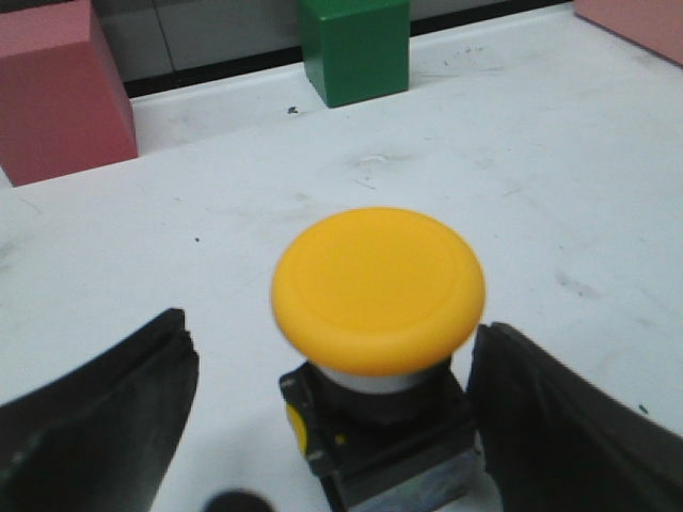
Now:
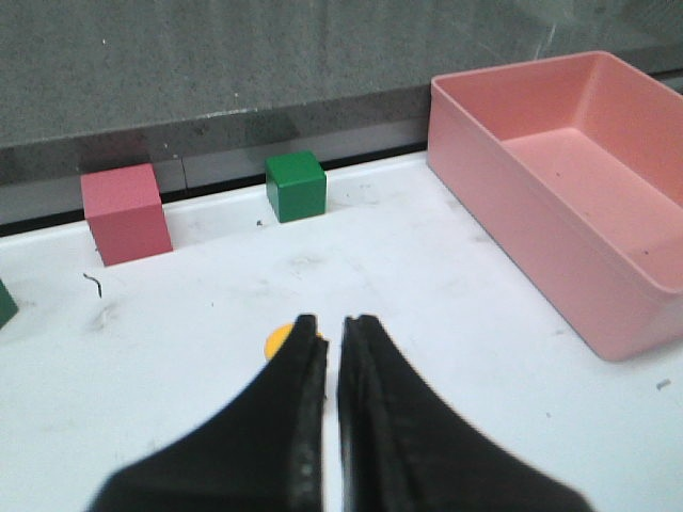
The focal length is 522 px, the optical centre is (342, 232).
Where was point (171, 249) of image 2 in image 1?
[135, 154]
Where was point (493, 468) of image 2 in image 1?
on the gripper
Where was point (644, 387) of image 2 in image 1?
out of view
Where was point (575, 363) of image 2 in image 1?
out of view
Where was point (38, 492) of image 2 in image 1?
out of view
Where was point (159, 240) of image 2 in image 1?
[108, 133]
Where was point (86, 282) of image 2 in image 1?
out of view
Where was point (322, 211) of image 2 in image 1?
[404, 87]
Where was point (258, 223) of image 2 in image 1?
[291, 110]
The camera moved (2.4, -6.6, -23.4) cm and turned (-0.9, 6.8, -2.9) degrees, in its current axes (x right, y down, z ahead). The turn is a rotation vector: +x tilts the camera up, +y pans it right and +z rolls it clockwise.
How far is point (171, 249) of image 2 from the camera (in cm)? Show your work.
Same point in image 1: (135, 154)
Lens distortion: small
Corrected for the turn = (135, 154) rotated by (0.9, -6.8, 2.9) degrees = (64, 128)
Disparity in y = 128 - 249 = -121 px
Pixels from centre = 128 - 232 = -104 px
Depth = (focal length * move down - pixels from centre * move ahead) / disparity = (522 * (-6.6) - (-104) * (-23.4)) / (-121) = (-3445.2 - 2433.6) / (-121) = -5878.8 / (-121) = 48.6 cm
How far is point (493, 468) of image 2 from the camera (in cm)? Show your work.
Same point in image 1: it moves with the camera, so can't triangulate
Depth by eye: about 6.1 cm
